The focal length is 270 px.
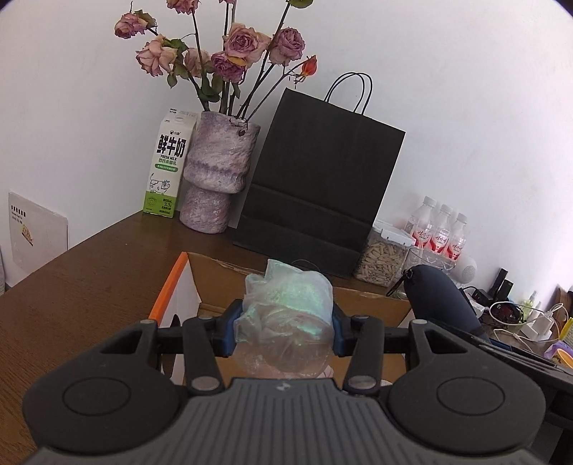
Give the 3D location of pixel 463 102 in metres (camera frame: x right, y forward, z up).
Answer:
(0.477, 0.525, 0.364)

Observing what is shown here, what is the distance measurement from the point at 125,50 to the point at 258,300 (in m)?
0.781

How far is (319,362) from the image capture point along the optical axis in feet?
0.390

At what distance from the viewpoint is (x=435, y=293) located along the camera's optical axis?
0.528 feet

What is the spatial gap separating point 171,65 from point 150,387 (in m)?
0.509

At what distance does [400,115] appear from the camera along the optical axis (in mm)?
550

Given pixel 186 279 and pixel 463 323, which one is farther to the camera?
pixel 186 279

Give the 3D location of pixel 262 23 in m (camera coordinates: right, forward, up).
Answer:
(-0.053, 0.485, 0.520)

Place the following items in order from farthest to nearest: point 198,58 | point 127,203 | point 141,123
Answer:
point 127,203 → point 141,123 → point 198,58

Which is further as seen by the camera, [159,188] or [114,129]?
[114,129]

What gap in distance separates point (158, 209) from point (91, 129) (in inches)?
14.52

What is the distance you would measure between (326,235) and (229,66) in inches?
14.20

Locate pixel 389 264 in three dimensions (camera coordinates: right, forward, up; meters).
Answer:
(0.227, 0.551, -0.055)

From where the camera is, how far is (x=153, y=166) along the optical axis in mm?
500

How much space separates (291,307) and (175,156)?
49.0 centimetres

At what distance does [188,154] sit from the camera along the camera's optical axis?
0.500m

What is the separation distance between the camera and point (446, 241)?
1.962 ft

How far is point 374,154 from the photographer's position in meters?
0.476

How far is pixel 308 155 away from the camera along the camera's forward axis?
0.487 metres

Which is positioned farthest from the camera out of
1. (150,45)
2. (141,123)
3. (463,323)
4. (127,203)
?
(127,203)

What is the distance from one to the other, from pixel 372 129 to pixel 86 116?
757 millimetres

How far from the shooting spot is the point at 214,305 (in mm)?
315

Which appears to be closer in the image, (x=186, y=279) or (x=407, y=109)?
(x=186, y=279)
